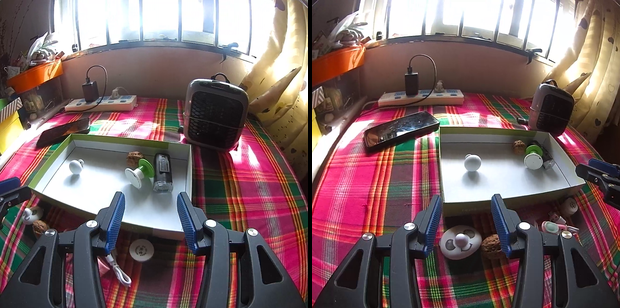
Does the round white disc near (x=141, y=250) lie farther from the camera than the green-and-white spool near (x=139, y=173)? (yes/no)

no

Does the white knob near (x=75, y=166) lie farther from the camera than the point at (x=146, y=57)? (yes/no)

no

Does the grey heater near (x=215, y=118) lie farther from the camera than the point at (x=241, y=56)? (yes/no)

no

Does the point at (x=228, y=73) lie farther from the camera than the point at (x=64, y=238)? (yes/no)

yes

